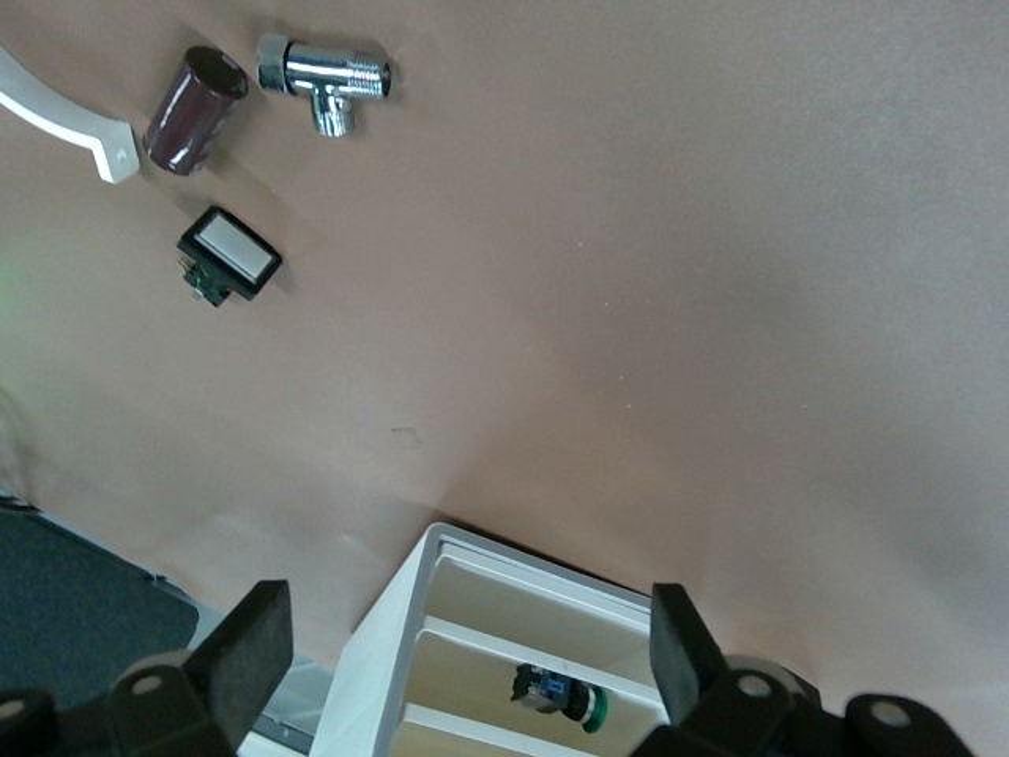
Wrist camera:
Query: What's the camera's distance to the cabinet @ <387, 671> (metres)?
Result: Roughly 0.467 metres.
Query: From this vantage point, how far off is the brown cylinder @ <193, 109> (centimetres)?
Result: 29.1 centimetres, roughly.
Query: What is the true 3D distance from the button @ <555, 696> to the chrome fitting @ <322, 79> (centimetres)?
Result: Around 47.8 centimetres, point to point.
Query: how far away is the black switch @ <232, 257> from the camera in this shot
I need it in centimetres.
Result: Close to 35.2 centimetres.
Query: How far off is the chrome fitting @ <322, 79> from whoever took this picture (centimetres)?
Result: Its depth is about 27.7 centimetres.
